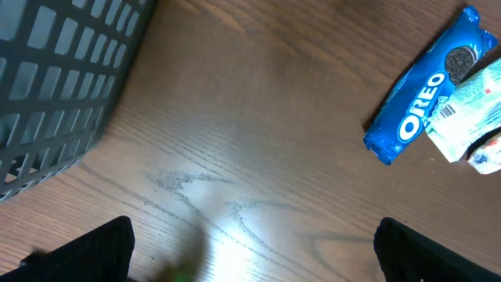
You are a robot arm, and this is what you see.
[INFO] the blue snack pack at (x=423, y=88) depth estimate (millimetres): 294
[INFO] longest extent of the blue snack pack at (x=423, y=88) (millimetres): 180
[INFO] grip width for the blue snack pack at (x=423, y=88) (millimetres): 54
